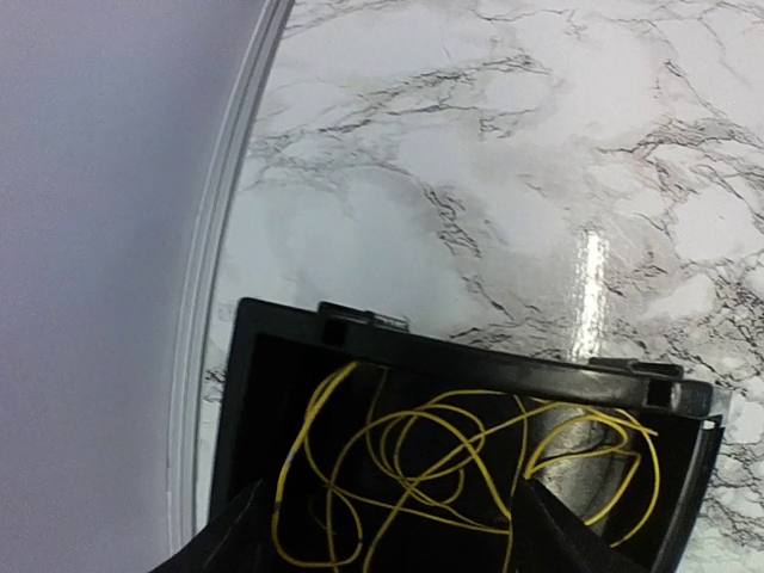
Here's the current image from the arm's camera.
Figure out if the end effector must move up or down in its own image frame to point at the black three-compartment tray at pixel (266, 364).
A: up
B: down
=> A
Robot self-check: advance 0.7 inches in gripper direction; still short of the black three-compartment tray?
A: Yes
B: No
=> A
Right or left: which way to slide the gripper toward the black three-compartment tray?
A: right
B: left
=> B
